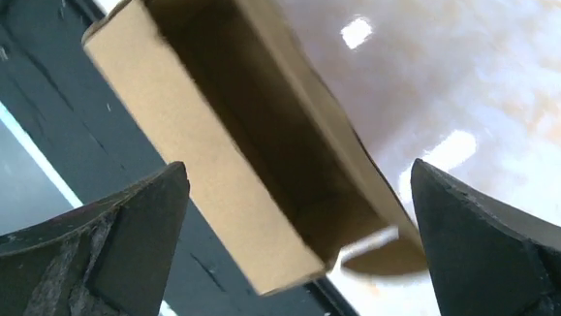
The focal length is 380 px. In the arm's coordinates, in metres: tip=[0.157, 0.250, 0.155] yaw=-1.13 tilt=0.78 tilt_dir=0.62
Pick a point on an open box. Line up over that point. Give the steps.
Open box: at (224, 133)
Going straight down, the gripper lands at: (335, 121)
Error right in the picture ≈ -0.048 m
Error up in the picture ≈ 0.006 m (as if seen from straight overhead; perspective puts the point's pixel below the landing spot)
Picture right, in the arm's axes = (cos(yaw), sin(yaw)) = (cos(-1.13), sin(-1.13)) = (0.427, -0.904)
Picture up, in the arm's axes = (-sin(yaw), cos(yaw)) = (0.904, 0.427)
Move = error right × picture right + error up × picture up = -0.048 × (0.427, -0.904) + 0.006 × (0.904, 0.427) = (-0.015, 0.046) m
Goal = tip + move = (0.157, 0.250) + (-0.015, 0.046) = (0.142, 0.296) m
Distance to move = √((-0.015)² + 0.046²) = 0.048 m
Already lined up (within 0.02 m)? 0.048 ≥ 0.02, so no
